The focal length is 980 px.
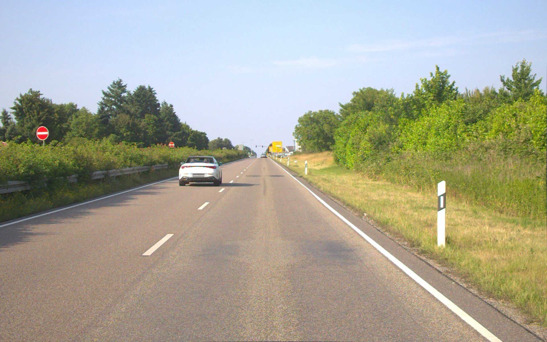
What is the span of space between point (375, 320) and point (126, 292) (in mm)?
3038

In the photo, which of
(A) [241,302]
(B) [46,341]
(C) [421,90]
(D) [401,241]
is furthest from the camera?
(C) [421,90]

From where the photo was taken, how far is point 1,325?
28.4 ft

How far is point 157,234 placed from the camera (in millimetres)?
18113

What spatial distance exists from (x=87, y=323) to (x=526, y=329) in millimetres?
3912

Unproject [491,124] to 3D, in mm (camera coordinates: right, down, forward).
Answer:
(11341, -2218, 50378)

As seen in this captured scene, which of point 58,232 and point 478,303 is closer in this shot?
point 478,303

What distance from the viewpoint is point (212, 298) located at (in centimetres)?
1041

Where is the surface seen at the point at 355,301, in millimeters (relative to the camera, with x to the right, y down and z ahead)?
(883, 1394, 10216)

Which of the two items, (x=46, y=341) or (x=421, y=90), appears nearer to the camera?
(x=46, y=341)

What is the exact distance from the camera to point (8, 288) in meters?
10.9

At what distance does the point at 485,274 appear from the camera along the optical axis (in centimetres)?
1228

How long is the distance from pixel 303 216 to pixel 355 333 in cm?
1524

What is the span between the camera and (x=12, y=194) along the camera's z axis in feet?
82.2

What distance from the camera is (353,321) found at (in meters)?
9.01

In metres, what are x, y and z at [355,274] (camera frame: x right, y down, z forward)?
(1.08, 1.36, 12.49)

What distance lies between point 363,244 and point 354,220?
233 inches

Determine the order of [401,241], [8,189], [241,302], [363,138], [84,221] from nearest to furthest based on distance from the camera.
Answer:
[241,302]
[401,241]
[84,221]
[8,189]
[363,138]

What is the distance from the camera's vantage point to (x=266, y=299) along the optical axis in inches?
411

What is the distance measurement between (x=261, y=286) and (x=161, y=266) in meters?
2.33

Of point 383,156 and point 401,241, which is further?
point 383,156

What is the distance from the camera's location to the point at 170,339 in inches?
318

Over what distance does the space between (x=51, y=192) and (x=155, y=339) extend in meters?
19.8
